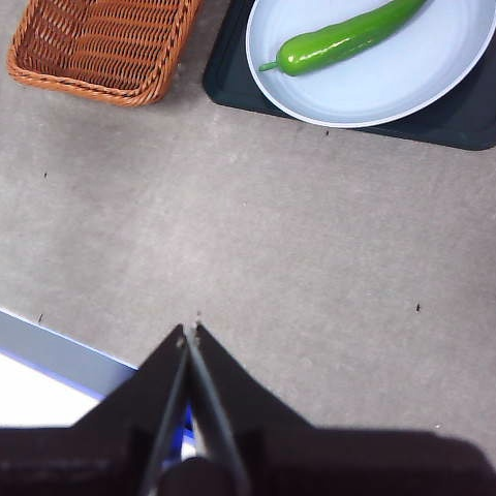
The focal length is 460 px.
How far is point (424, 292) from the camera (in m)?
0.357
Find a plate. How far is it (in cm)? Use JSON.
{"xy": [388, 84], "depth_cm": 39.7}
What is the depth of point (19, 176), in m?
0.527
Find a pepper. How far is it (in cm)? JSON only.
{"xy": [346, 35], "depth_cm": 38.9}
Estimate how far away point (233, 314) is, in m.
0.404
